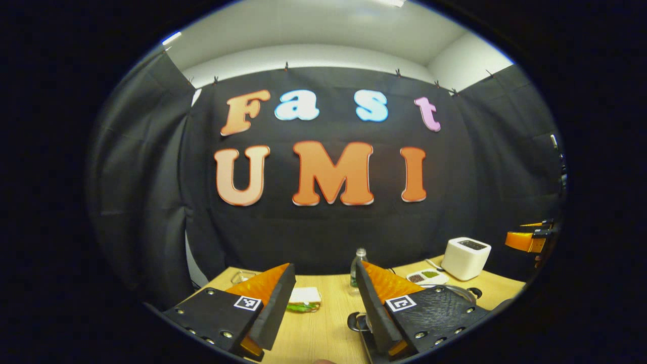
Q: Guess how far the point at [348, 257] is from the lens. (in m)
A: It's roughly 0.604 m from the lens.
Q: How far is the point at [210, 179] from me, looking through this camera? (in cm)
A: About 59.2 cm from the camera.
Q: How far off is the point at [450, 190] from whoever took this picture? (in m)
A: It's about 0.593 m away.
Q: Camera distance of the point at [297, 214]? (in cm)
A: About 60.2 cm from the camera.
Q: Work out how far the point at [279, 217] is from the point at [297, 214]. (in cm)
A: Roughly 7.3 cm in a straight line.
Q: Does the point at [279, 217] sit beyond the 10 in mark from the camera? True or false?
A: true
